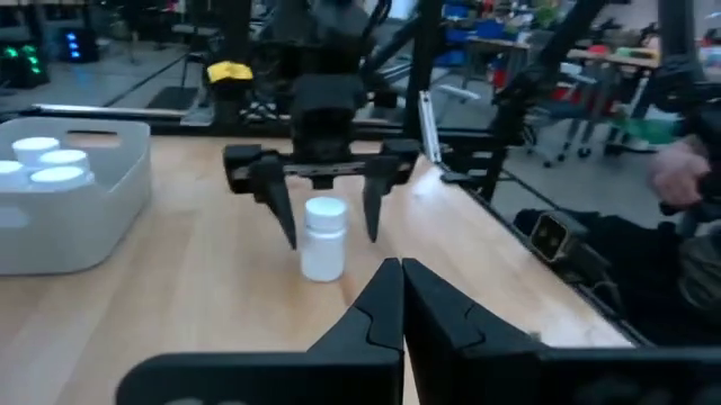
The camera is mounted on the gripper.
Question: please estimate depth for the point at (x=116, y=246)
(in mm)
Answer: 358 mm.

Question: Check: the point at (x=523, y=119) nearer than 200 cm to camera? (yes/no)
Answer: Yes.

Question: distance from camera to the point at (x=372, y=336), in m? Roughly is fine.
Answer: 0.06 m.

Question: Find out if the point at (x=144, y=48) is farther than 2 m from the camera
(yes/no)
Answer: Yes.

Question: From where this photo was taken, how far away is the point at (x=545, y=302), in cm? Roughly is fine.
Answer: 36 cm.

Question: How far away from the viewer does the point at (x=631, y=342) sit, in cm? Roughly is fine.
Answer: 33 cm.

